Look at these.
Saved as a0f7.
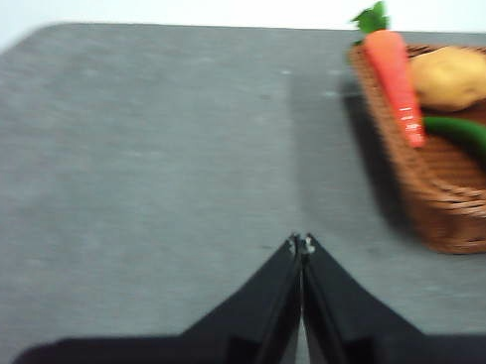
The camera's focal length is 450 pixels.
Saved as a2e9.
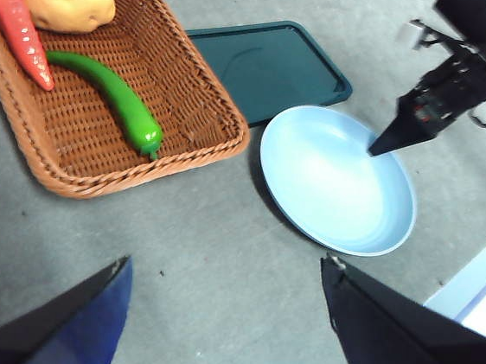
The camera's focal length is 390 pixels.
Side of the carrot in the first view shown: right.
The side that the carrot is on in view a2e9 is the left.
